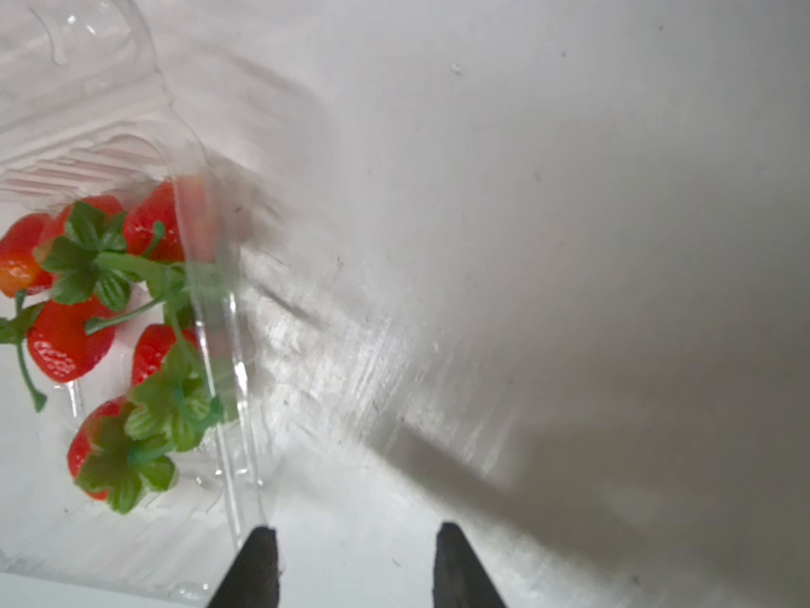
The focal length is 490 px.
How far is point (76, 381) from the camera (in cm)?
15.5
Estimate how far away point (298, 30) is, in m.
0.112
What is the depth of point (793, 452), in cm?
9.1
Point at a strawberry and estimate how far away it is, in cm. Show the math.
Location: (14, 271)
Endpoints: (17, 220), (17, 292)
Span in pixels = 292 - 220 = 72 px
Physical span ≈ 2.0 cm
Distance from the camera = focal length × physical span / span in pixels = 490 × 2.0 / 72 = 13.6 cm
